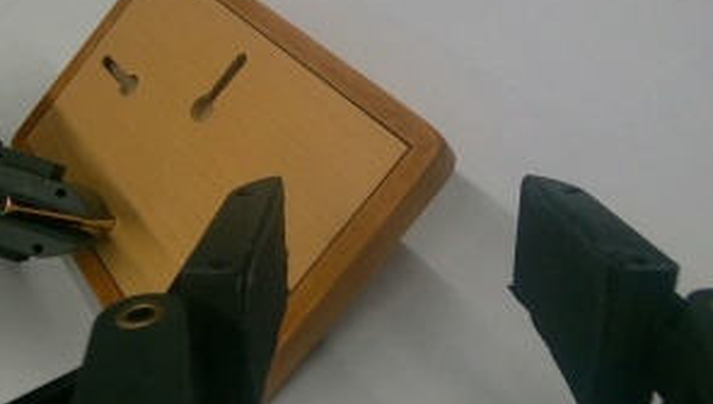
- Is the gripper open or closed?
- Open
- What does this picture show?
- A wooden plaque-like object with two keyhole-shaped slots lies on a pale surface, with dark gripper fingers in front of it and another dark tool tip at the left.
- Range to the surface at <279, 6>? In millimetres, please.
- around 291 millimeters
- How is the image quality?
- Dim, grainy and slightly blurry
